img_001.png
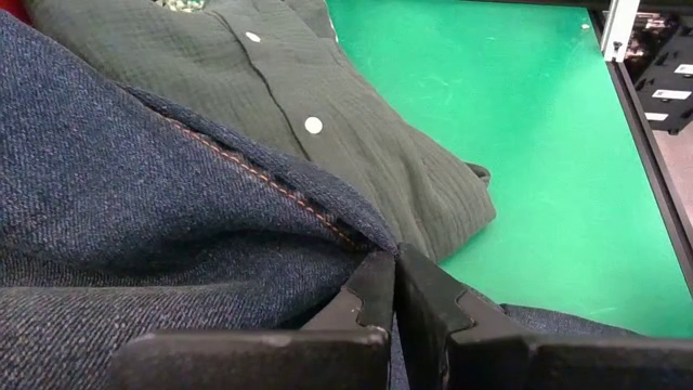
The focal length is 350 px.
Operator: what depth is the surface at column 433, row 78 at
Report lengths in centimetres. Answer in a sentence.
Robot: The surface at column 433, row 78 sits about 37.4 centimetres away.
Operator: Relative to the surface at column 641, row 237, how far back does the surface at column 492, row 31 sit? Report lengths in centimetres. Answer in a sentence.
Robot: The gap is 14.8 centimetres.
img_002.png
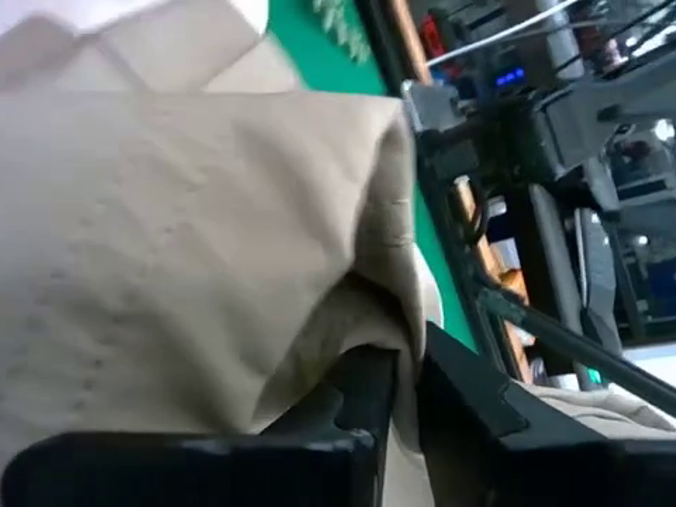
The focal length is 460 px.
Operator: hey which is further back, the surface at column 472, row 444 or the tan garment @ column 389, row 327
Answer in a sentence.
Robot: That's the tan garment @ column 389, row 327.
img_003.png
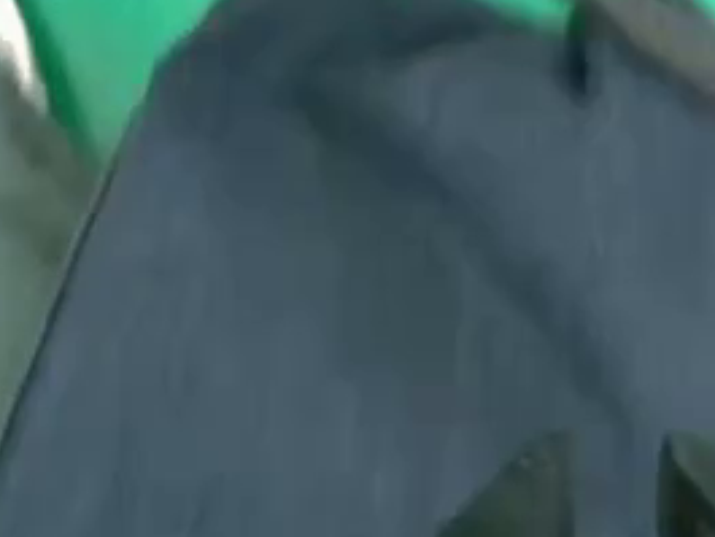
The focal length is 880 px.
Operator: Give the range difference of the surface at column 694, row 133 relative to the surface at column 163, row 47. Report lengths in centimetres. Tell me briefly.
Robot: -6.1 centimetres, approximately.
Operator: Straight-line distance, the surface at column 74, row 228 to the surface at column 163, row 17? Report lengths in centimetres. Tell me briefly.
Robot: Best guess: 11.8 centimetres.
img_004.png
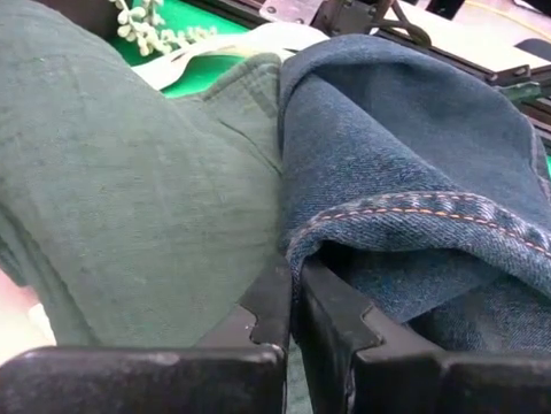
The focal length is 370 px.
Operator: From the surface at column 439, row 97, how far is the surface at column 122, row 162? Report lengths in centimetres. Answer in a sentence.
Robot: That's roughly 14.1 centimetres.
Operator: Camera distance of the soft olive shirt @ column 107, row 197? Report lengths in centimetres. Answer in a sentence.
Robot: The soft olive shirt @ column 107, row 197 sits about 12.1 centimetres away.
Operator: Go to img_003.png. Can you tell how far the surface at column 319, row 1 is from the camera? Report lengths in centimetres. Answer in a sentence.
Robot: That's 26.8 centimetres.
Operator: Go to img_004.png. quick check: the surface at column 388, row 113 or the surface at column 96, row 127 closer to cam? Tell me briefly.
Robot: The surface at column 96, row 127, I think.
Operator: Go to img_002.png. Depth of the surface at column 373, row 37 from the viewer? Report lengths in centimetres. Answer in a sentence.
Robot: I'd say 44.5 centimetres.
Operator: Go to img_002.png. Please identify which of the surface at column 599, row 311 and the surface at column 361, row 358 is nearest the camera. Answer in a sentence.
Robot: The surface at column 361, row 358 is closest.
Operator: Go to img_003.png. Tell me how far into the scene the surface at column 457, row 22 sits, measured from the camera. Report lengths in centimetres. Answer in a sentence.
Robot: Its depth is about 27.2 centimetres.
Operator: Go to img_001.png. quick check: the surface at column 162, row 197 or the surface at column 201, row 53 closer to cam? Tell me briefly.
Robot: Going with the surface at column 162, row 197.
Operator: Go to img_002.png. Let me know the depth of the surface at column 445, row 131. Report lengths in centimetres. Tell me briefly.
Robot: Estimated at 44.6 centimetres.
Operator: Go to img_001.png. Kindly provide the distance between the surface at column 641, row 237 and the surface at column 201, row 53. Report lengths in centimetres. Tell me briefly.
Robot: 35.5 centimetres or so.
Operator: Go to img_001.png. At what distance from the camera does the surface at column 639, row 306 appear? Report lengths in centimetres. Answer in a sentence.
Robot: That's 24.2 centimetres.
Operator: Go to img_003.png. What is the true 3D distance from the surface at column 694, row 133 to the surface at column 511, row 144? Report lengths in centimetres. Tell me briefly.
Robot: About 6.0 centimetres apart.
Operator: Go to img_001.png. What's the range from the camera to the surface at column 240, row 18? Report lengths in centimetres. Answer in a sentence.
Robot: The camera is 26.9 centimetres from the surface at column 240, row 18.
